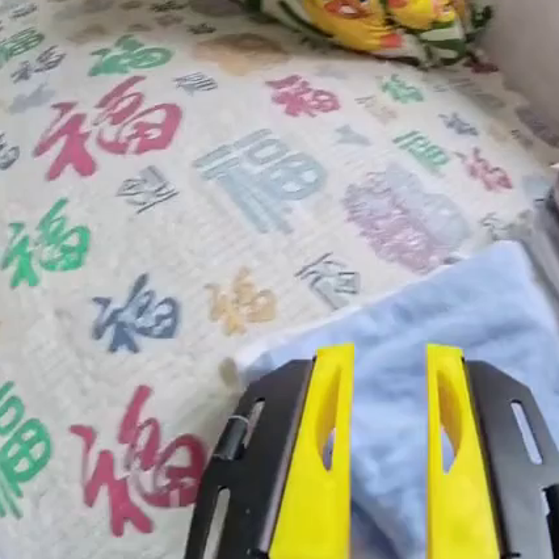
The camera is separated from the spot at pixel <135, 257> by 17.5 inches.
Looking through the camera, the spot at pixel <438, 144> is about 26.3 inches away.
The camera sees the spot at pixel <143, 524> at a depth of 11.6 inches.
Relative to the camera, the spot at pixel <370, 135> sits at a depth of 25.1 inches.
The z-distance from the camera to the spot at pixel <436, 193> is 23.0 inches.
The estimated depth of the spot at pixel <189, 169> from the camera is 20.8 inches.
